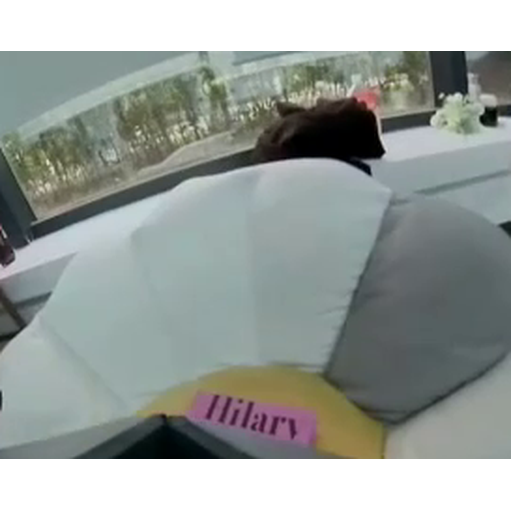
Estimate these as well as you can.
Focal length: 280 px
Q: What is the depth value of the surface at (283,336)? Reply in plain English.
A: The depth is 46.9 cm.
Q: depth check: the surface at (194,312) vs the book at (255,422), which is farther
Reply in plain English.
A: The surface at (194,312) is the farther one.
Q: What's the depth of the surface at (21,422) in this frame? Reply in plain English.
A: About 28.6 cm.
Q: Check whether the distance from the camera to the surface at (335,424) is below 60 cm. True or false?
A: true
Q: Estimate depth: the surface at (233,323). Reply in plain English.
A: Roughly 48.7 cm from the viewpoint.
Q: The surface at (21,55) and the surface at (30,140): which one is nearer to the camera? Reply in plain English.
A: The surface at (21,55), by the look of it.
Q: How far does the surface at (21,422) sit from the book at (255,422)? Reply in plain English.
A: Close to 35.7 cm.
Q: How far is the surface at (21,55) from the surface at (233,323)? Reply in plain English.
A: Roughly 89.3 cm in a straight line.
